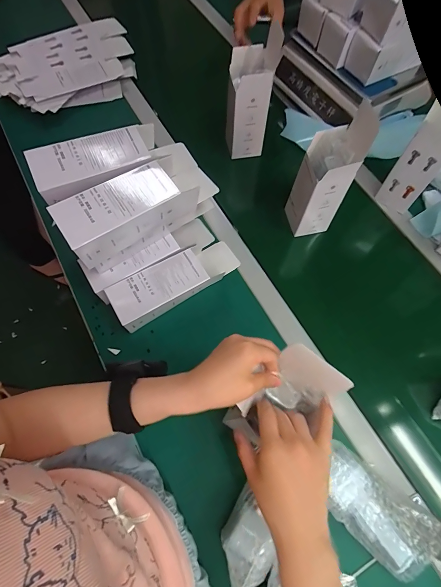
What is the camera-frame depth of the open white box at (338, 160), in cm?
56.8
